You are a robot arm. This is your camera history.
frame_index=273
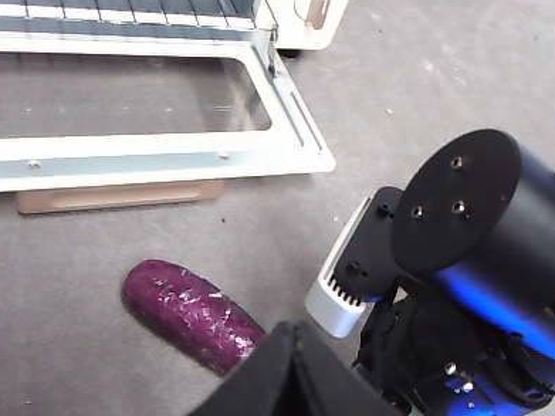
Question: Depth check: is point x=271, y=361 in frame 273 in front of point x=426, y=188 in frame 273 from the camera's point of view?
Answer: Yes.

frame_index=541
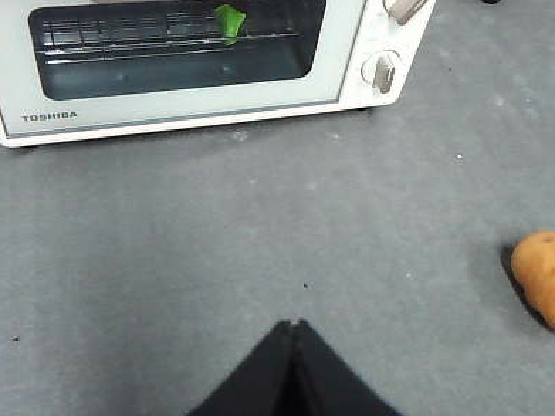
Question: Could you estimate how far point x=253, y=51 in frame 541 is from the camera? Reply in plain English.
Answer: Around 56.0 centimeters.

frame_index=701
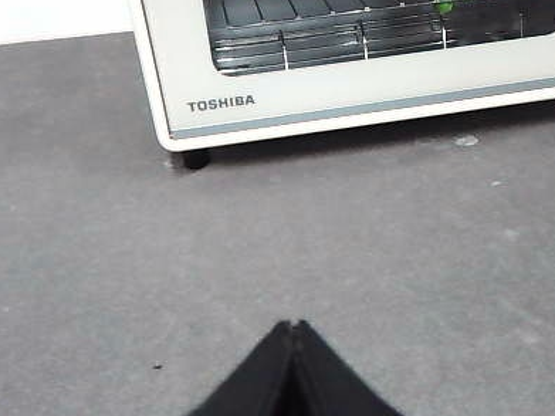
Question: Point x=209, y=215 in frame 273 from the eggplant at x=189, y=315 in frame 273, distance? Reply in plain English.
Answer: Around 10.6 centimeters.

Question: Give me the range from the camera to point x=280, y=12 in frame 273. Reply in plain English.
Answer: I'd say 54.3 centimeters.

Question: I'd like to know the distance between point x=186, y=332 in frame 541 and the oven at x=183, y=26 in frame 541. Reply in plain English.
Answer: About 24.1 centimeters.

